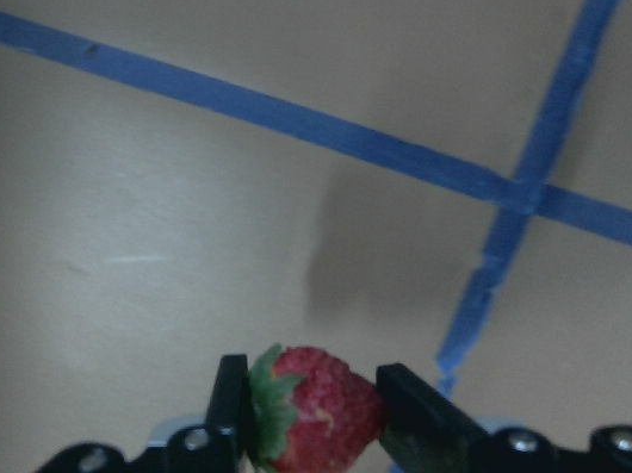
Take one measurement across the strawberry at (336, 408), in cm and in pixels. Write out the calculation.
Physical span ≈ 3.2 cm
Edge pixels: (253, 408), (383, 408)
Apparent span = 383 − 253 = 130 px
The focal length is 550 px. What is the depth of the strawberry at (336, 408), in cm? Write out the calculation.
Distance from the camera = focal length × physical span ÷ apparent span = 550 × 3.2 ÷ 130 = 13.5 cm
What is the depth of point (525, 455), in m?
0.10
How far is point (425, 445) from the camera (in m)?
0.12
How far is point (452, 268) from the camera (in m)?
0.17
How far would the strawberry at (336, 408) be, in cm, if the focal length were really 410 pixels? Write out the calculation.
Distance from the camera = focal length × physical span ÷ apparent span = 410 × 3.2 ÷ 130 = 10.1 cm
